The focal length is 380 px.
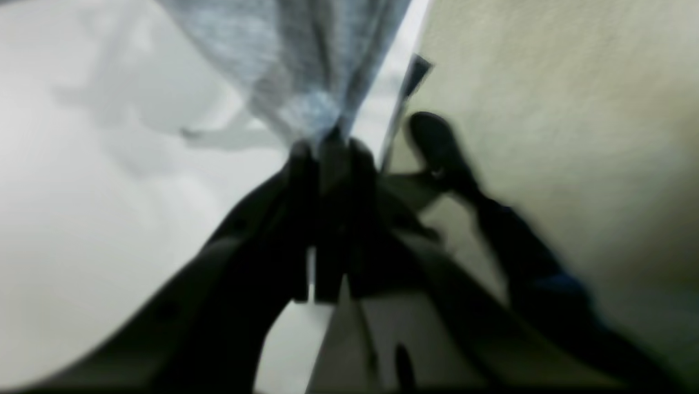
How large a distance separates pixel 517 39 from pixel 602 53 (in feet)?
0.90

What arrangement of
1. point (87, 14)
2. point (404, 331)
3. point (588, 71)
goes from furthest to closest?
point (588, 71) > point (87, 14) > point (404, 331)

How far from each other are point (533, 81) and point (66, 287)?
1194mm

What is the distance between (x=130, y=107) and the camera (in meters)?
0.20

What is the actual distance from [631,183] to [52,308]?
5.575 ft

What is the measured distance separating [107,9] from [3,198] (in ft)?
0.47

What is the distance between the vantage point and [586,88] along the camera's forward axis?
1.16 m

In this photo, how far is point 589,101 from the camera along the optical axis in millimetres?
1186

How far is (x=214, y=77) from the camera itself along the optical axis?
7.81 inches

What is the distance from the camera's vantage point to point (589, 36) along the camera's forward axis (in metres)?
1.06

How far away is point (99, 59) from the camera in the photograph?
0.601 feet

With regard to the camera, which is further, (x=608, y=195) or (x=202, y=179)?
(x=608, y=195)

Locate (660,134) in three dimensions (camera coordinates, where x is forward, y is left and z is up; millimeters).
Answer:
(1309, -1030, 208)

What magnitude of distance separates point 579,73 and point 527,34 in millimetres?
227

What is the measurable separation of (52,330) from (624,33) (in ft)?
4.57

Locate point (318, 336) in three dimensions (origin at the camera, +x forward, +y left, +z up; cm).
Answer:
(34.8, 3.0, -13.0)

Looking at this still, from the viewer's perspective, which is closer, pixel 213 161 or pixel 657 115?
pixel 213 161

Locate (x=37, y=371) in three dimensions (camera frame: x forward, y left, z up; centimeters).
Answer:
(31.9, 28.4, -15.9)

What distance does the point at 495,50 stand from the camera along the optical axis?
1.04m

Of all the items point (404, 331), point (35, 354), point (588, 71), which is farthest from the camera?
point (588, 71)

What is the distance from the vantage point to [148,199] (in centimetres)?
23.5

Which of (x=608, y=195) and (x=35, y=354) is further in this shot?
(x=608, y=195)

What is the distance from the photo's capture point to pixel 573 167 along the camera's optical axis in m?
1.33
